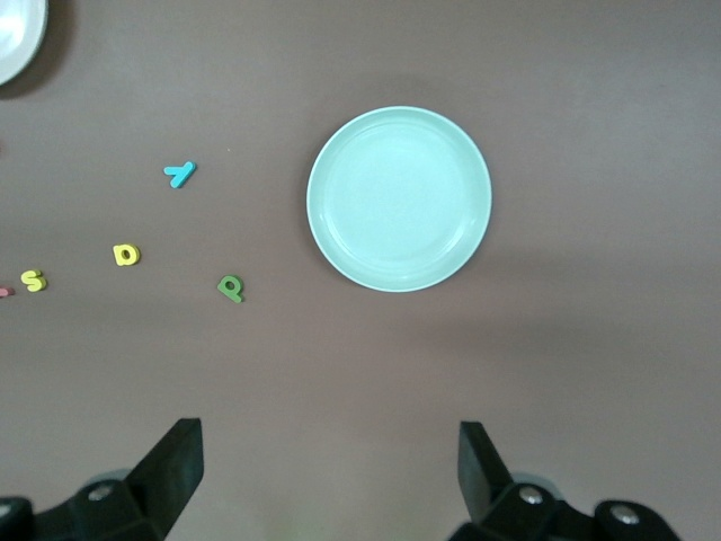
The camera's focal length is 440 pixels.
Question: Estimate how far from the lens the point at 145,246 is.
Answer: 50.7 centimetres

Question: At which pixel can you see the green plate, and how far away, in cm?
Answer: 399,198, 48.9 centimetres

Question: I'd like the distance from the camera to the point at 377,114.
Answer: 45.0 centimetres

